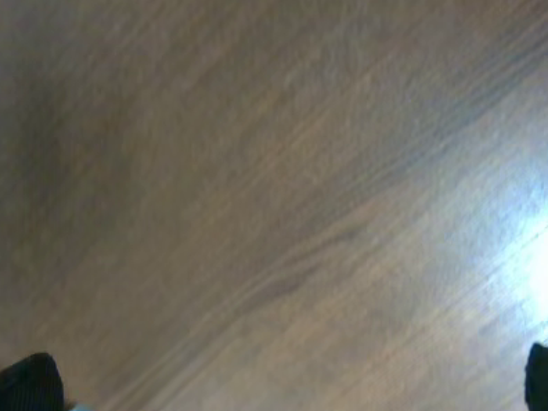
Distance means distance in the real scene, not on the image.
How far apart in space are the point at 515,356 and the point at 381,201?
13.1cm

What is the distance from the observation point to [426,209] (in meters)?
0.272

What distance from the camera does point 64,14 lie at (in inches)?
10.73

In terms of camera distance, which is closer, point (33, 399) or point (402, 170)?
point (33, 399)

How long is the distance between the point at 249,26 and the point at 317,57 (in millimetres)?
44

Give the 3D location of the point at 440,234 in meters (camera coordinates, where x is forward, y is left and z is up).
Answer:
(0.273, -0.102, -0.018)

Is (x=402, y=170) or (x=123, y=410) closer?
(x=402, y=170)

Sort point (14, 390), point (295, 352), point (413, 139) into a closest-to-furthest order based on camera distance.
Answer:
point (14, 390) → point (413, 139) → point (295, 352)

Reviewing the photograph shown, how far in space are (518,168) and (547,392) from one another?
210 millimetres

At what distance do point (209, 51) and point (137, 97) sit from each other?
52 millimetres

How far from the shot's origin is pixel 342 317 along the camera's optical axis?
11.18 inches

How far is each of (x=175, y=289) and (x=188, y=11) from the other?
0.562 feet

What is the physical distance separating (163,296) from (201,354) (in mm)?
46

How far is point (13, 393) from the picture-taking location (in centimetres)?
7.8

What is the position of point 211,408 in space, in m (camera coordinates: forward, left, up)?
(0.298, 0.042, -0.137)

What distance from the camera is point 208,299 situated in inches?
11.37

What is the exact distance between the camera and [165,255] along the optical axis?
0.287 m

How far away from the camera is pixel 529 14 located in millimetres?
254

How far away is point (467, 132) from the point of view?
0.264 metres

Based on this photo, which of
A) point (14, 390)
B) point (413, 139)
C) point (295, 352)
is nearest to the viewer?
point (14, 390)

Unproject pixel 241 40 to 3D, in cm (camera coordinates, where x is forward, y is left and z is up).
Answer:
(26.7, 1.9, 9.7)

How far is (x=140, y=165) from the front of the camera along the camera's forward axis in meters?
0.281

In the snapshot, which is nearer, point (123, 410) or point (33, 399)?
point (33, 399)
